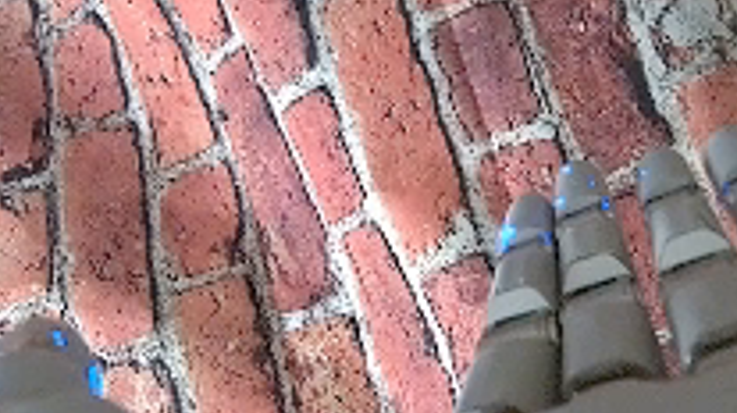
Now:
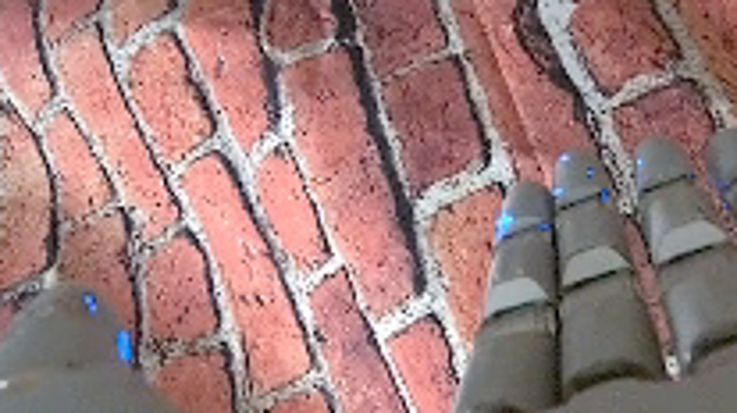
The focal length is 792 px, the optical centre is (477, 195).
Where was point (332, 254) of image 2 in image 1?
[233, 33]
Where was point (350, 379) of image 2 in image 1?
[251, 151]
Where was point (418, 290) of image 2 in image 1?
[310, 63]
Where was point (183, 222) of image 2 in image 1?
[89, 5]
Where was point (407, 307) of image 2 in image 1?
[301, 80]
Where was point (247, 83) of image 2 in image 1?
out of view
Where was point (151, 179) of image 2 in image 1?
out of view
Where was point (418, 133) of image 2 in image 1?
out of view
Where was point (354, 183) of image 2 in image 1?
out of view
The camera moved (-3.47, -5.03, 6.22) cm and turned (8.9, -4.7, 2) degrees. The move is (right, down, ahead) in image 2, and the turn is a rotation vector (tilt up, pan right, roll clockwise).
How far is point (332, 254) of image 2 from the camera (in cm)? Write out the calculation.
In image 1: (233, 33)
Lens distortion: small, but non-square pixels can throw off triangulation
Depth ≈ 56.0 cm
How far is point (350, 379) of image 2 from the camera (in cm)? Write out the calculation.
In image 1: (251, 151)
Lens distortion: small, but non-square pixels can throw off triangulation
Depth ≈ 56.9 cm
